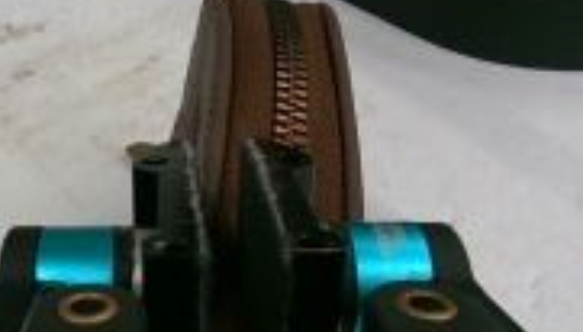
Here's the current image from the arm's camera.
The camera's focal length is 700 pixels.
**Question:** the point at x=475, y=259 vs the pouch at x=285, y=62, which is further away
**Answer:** point at x=475, y=259

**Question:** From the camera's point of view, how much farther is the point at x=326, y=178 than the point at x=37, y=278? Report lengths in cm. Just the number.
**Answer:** 3.3

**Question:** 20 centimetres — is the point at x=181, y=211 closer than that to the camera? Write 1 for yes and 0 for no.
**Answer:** 1

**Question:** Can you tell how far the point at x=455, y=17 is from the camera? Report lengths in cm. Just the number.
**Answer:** 27.1

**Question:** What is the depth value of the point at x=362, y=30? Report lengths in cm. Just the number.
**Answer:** 28.9

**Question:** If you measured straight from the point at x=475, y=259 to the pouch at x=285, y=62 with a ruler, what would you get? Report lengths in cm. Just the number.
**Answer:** 10.9

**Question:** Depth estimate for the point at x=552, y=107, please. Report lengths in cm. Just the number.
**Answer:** 26.0

